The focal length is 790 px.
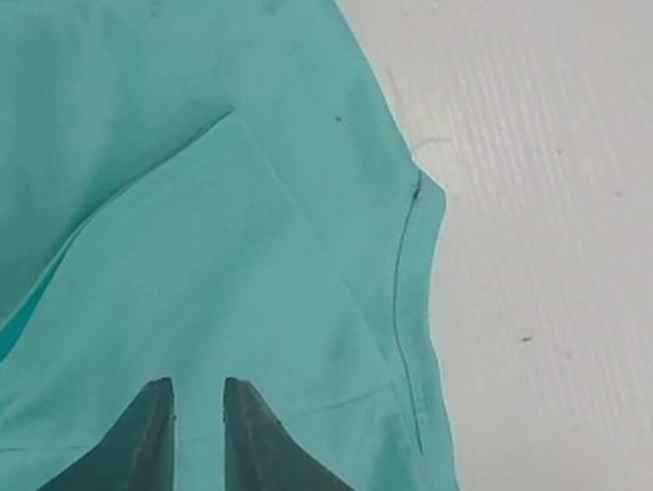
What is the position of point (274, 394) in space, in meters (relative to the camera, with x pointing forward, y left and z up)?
(0.345, 0.023, -0.064)

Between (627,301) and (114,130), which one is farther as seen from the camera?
(627,301)

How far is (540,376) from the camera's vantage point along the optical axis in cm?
37.6

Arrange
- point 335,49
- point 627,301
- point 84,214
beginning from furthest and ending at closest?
1. point 627,301
2. point 335,49
3. point 84,214

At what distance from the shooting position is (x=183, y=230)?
0.326m

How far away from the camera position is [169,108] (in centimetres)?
32.2

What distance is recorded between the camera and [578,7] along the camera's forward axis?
36.9 cm

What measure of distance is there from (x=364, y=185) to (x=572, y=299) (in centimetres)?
11.0

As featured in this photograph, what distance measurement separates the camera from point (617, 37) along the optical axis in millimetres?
375

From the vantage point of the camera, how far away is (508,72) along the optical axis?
362 millimetres

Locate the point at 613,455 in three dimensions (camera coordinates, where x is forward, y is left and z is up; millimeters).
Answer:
(389, -131, -98)

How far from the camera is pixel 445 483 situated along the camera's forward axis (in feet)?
1.212

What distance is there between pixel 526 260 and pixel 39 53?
0.225 metres

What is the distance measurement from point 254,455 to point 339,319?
0.811 feet

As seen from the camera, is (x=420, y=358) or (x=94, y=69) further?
(x=420, y=358)

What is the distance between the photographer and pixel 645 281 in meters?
0.386

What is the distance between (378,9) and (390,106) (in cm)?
4.0

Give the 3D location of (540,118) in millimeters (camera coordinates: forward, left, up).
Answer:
(367, -90, 54)

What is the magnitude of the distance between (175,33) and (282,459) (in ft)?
0.834

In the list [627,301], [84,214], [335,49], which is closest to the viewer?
[84,214]

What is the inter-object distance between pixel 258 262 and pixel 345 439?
8.9cm

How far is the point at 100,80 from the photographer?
0.314m

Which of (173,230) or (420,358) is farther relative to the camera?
(420,358)
